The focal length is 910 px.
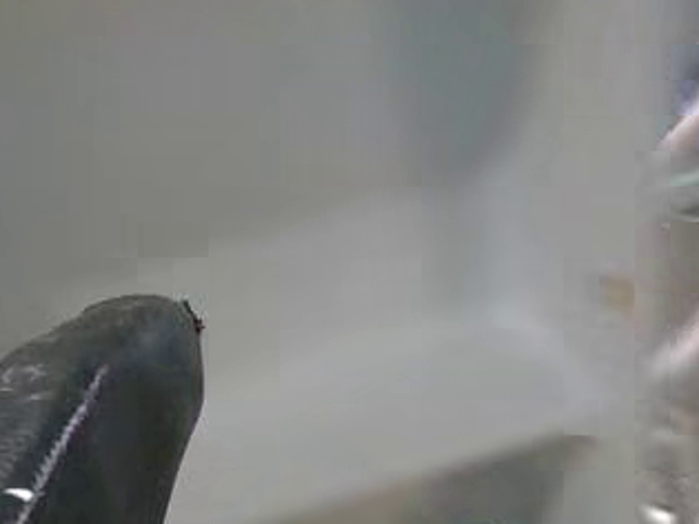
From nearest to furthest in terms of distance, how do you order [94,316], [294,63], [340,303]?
[94,316]
[294,63]
[340,303]

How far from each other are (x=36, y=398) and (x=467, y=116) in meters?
0.262

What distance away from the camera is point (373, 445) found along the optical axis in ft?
1.139

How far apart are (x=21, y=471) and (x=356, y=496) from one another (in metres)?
0.282

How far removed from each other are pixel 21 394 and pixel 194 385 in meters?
0.030

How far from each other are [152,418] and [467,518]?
0.378m

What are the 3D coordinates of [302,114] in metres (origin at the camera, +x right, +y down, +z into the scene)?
(-0.016, -0.051, 0.317)

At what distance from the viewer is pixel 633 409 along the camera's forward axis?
12.67 inches

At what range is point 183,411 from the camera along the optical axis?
0.097 metres

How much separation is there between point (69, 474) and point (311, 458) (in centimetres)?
28.6

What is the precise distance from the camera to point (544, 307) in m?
0.339

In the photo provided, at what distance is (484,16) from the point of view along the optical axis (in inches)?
11.20

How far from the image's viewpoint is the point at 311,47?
11.94 inches

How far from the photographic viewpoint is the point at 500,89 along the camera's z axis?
300 millimetres

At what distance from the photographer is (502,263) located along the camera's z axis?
350mm

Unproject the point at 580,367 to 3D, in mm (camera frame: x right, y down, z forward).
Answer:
(88, 41, 335)

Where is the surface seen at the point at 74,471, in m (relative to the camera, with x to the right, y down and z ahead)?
(-0.021, 0.016, 0.069)

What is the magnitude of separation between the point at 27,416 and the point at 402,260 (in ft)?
0.964

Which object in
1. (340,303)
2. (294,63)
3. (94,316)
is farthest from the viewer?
(340,303)

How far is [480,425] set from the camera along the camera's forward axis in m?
0.346

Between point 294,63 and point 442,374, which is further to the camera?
point 442,374

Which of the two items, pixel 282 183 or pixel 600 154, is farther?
pixel 282 183

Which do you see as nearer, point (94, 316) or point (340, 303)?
point (94, 316)
